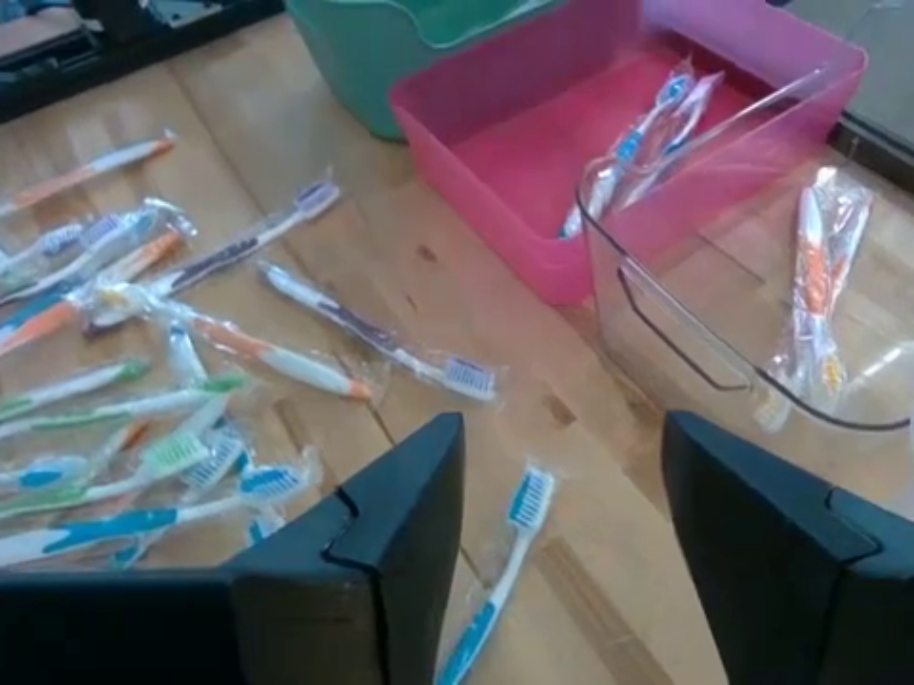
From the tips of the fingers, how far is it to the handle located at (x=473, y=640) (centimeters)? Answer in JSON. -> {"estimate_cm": 19.4}
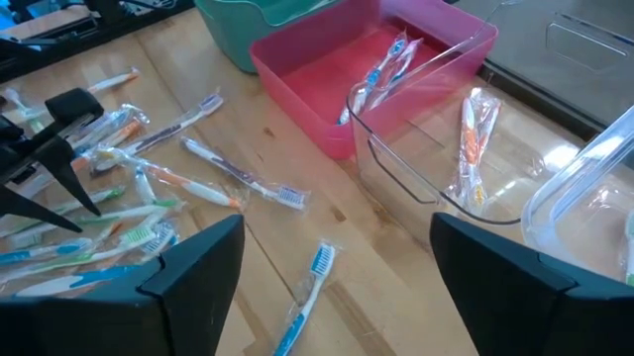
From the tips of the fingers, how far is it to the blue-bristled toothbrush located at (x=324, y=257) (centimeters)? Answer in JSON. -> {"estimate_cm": 19.2}
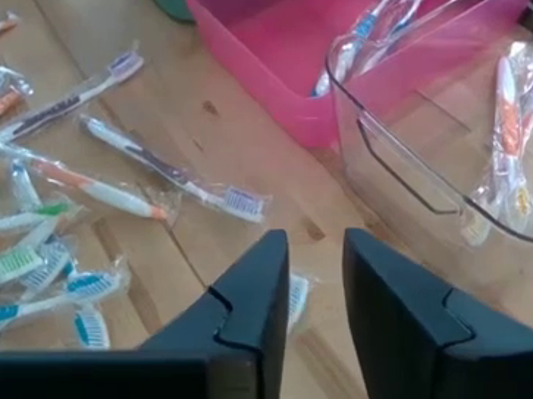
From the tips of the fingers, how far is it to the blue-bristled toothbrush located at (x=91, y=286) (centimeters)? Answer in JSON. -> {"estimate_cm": 24.6}
